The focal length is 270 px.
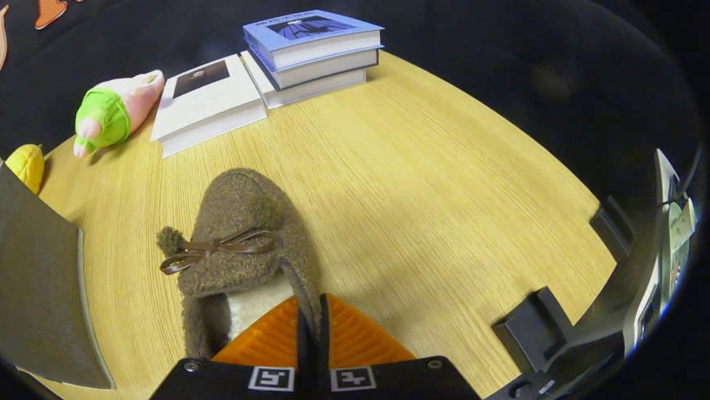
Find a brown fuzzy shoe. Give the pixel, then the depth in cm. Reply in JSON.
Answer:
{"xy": [242, 225], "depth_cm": 15.6}

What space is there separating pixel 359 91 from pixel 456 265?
0.32 meters

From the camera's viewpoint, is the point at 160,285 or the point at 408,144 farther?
the point at 408,144

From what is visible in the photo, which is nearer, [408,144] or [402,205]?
[402,205]

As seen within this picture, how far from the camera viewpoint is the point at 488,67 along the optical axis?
675mm

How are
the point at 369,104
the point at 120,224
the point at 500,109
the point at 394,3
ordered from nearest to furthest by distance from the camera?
the point at 120,224, the point at 369,104, the point at 394,3, the point at 500,109

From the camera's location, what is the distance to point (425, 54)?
2.556 feet

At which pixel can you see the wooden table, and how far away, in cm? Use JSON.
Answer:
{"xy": [438, 192], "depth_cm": 26.3}

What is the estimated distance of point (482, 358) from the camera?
157 millimetres

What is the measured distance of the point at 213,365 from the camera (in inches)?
2.52

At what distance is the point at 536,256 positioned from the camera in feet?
0.69

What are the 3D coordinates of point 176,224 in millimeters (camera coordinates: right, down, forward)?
(-184, 32, 235)

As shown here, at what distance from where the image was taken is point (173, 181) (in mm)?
274

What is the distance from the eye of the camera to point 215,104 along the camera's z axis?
1.038 feet

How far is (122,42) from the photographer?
349mm

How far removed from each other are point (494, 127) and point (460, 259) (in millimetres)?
238

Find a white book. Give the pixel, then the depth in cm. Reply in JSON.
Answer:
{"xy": [207, 102], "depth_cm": 32.1}

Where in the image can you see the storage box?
[29,282]

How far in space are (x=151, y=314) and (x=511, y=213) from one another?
0.36 m

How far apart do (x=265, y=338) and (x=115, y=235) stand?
0.885 feet

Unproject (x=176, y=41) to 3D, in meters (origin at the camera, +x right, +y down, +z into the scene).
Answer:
(-0.433, -0.463, 0.447)
